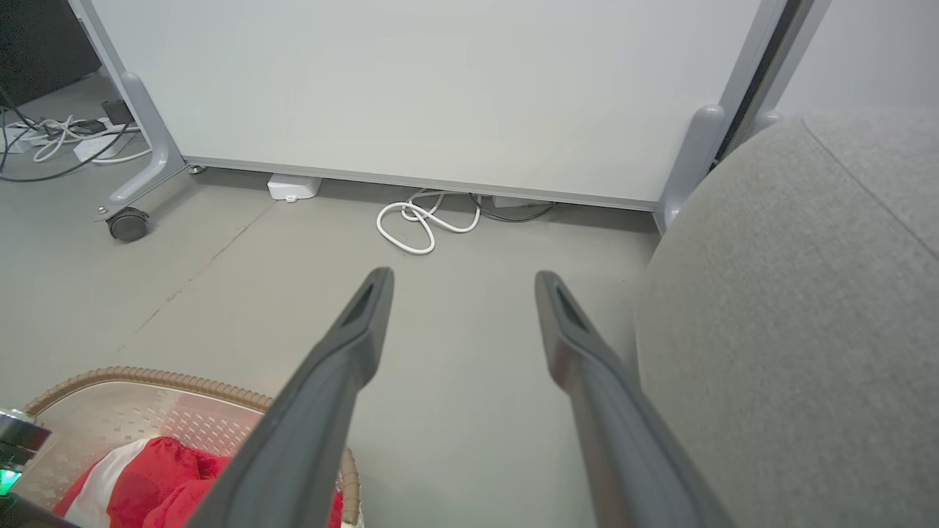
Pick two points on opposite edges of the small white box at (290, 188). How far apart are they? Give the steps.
Actual span ≈ 10.0 cm
Edges: (267, 186), (318, 191)
Span in pixels = sqrt((318 - 267)^2 + (191 - 186)^2) = 51 px
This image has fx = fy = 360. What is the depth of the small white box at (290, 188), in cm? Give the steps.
Depth = focal length * actual span / span in pixels = 360 * 10.0 / 51 = 70.6 cm
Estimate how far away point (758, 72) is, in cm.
45.6
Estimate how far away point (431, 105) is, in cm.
55.8
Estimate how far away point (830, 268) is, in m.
0.155
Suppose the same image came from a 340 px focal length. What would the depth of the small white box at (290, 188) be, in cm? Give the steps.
Depth = focal length * actual span / span in pixels = 340 * 10.0 / 51 = 66.7 cm
